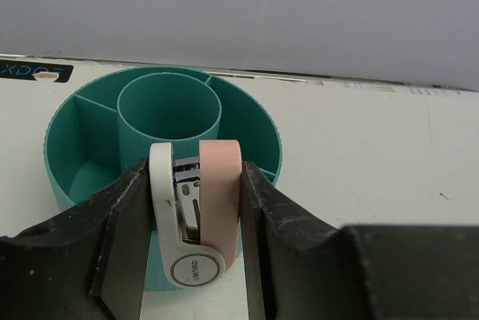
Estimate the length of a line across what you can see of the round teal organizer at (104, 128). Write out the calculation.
True size: about 14.7 cm
Edge pixels: (44, 146), (270, 116)
Apparent size = sqrt((270 - 44)^2 + (146 - 116)^2) = 228 px
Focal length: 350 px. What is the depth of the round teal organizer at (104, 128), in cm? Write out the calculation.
Depth = focal length * true size / apparent size = 350 * 14.7 / 228 = 22.6 cm
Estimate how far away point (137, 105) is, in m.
0.23
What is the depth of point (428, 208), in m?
0.33
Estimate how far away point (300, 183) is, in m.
0.33
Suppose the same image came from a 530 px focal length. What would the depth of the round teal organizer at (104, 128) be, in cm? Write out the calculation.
Depth = focal length * true size / apparent size = 530 * 14.7 / 228 = 34.2 cm
